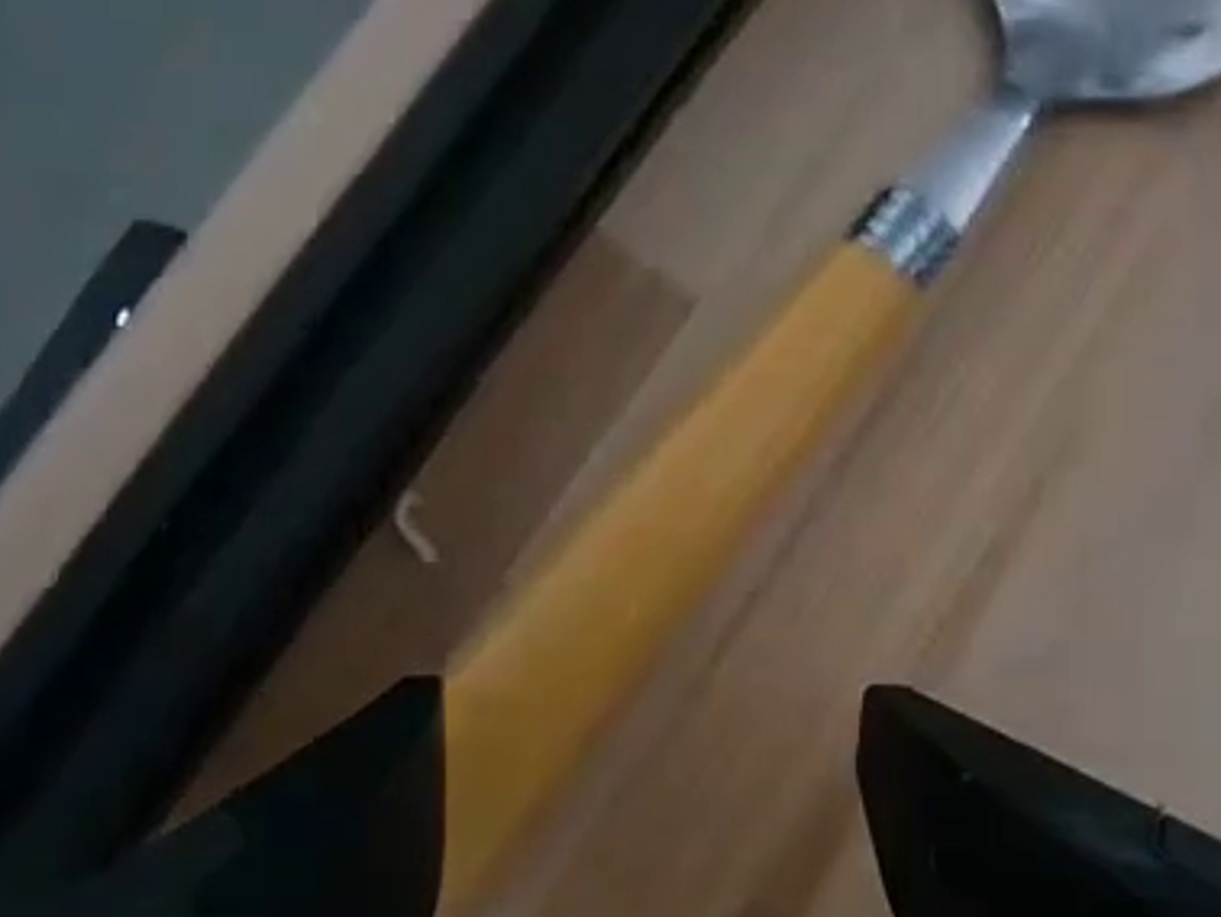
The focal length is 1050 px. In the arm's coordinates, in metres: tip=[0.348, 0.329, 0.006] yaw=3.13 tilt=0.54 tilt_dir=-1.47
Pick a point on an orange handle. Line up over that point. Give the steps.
Orange handle: pixel (544, 676)
Where the gripper would land: (680, 741)
Offset right in the picture ≈ -0.014 m
Offset up in the picture ≈ 0.006 m
Picture right, in the arm's axes = (cos(yaw), sin(yaw)) = (cos(3.13), sin(3.13)) = (-1.000, 0.012)
Picture up, in the arm's axes = (-sin(yaw), cos(yaw)) = (-0.012, -1.000)
Move = offset right × picture right + offset up × picture up = -0.014 × (-1.000, 0.012) + 0.006 × (-0.012, -1.000) = (0.014, -0.006) m
Target = tip + move = (0.348, 0.329) + (0.014, -0.006) = (0.362, 0.323) m
Distance to move = √(0.014² + (-0.006)²) = 0.015 m
Lined up before moving (within 0.02 m)? 0.015 < 0.02, so yes
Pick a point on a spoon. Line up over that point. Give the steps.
Spoon: pixel (1125, 33)
Where the gripper would land: (680, 741)
Offset right in the picture ≈ 0.047 m
Offset up in the picture ≈ 0.074 m
Picture right, in the arm's axes = (cos(yaw), sin(yaw)) = (cos(3.13), sin(3.13)) = (-1.000, 0.012)
Picture up, in the arm's axes = (-sin(yaw), cos(yaw)) = (-0.012, -1.000)
Move = offset right × picture right + offset up × picture up = 0.047 × (-1.000, 0.012) + 0.074 × (-0.012, -1.000) = (-0.048, -0.073) m
Target = tip + move = (0.348, 0.329) + (-0.048, -0.073) = (0.300, 0.256) m
Distance to move = √((-0.048)² + (-0.073)²) = 0.087 m
Lined up before moving (within 0.02 m)? 0.087 ≥ 0.02, so no
